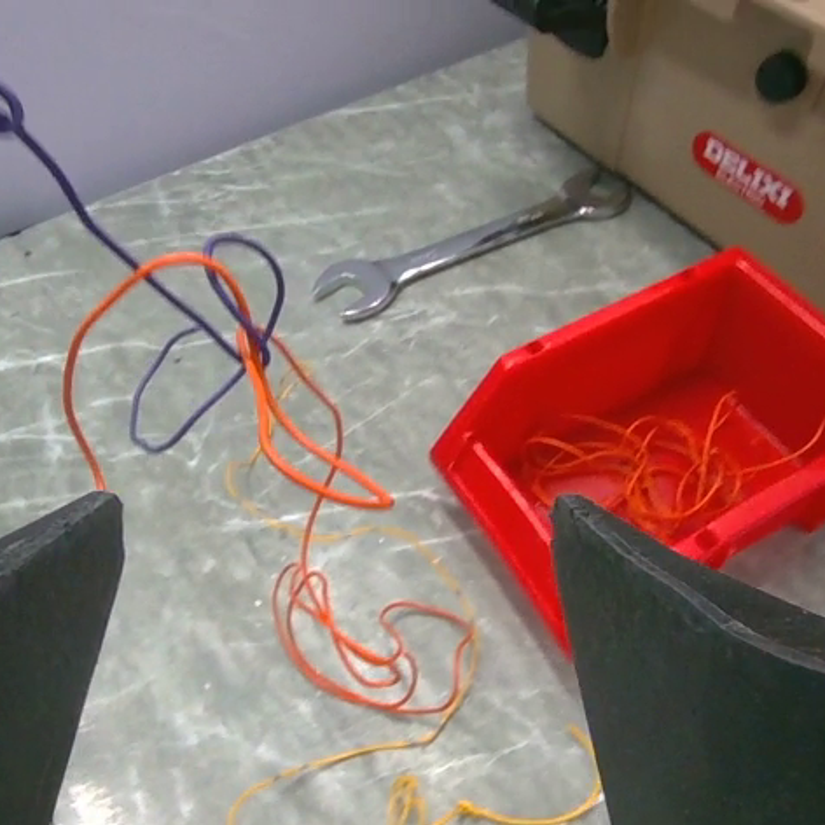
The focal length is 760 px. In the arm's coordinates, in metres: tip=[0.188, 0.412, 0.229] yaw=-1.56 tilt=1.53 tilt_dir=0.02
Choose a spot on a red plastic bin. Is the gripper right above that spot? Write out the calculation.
Red plastic bin: at (710, 336)
Where the gripper would land: (399, 773)
Offset right in the image ≈ 0.173 m
Offset up in the image ≈ 0.205 m
Image right, in the arm's axes = (cos(yaw), sin(yaw)) = (cos(-1.56), sin(-1.56)) = (0.011, -1.000)
Image up, in the arm's axes = (-sin(yaw), cos(yaw)) = (1.000, 0.011)
Move = offset right × image right + offset up × image up = 0.173 × (0.011, -1.000) + 0.205 × (1.000, 0.011) = (0.207, -0.171) m
New position = tip + move = (0.188, 0.412) + (0.207, -0.171) = (0.395, 0.241) m
Length of the move = √(0.207² + (-0.171)²) = 0.268 m
Lined up (within 0.02 m)? 0.268 ≥ 0.02, so no
